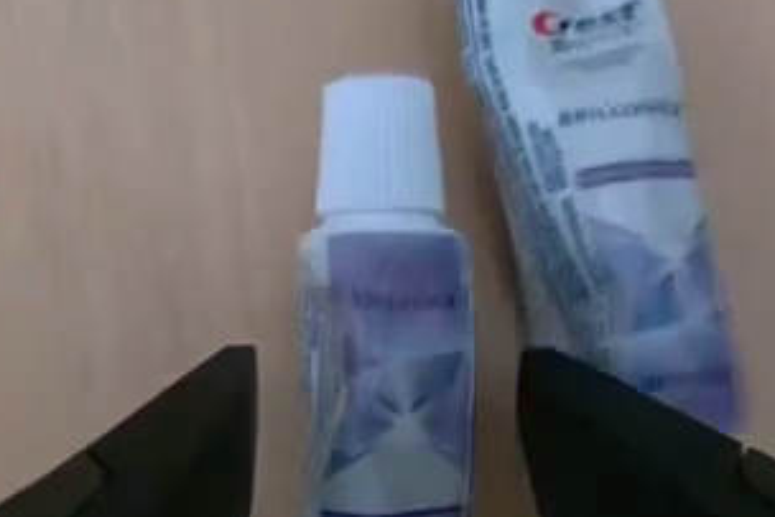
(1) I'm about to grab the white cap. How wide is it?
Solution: 15 mm.
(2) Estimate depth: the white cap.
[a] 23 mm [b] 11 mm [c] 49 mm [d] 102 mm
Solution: [d]
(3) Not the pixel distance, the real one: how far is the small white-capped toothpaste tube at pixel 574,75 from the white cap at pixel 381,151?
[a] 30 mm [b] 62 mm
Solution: [a]
